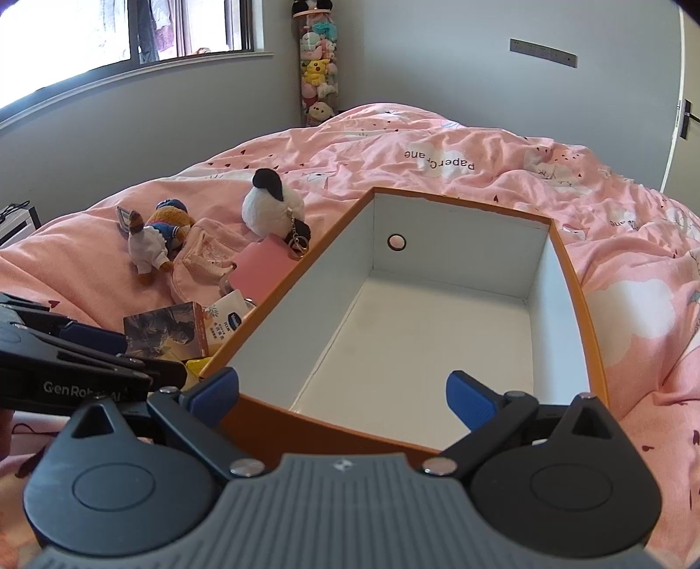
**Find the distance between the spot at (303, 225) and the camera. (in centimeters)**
41

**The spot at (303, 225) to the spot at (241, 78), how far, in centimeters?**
177

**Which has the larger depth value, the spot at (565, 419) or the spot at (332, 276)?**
spot at (332, 276)

